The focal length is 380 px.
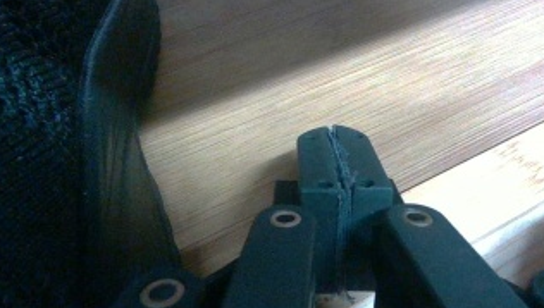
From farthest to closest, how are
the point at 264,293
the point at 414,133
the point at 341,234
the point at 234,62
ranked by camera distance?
the point at 234,62, the point at 414,133, the point at 341,234, the point at 264,293

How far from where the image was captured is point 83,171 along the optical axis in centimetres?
7.3

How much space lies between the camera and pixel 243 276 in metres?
0.058

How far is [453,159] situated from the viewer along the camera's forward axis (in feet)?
0.374

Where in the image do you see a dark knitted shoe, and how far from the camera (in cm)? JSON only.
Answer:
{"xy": [24, 140], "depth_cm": 6.2}

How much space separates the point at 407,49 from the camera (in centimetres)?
14.1

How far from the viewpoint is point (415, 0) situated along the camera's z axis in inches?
6.11

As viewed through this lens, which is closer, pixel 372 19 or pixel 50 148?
pixel 50 148

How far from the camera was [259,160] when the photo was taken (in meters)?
0.121

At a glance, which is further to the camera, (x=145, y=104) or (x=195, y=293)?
(x=145, y=104)

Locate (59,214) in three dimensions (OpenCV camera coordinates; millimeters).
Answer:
(-36, 10, 66)

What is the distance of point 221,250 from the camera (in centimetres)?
10.6

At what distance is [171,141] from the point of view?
12.8 centimetres

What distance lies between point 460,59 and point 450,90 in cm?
1.7

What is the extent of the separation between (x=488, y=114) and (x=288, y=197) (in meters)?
0.082

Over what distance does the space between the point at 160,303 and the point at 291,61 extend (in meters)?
0.107

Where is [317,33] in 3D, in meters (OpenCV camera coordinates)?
(0.019, -0.049, 0.150)

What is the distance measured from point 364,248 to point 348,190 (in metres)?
0.013
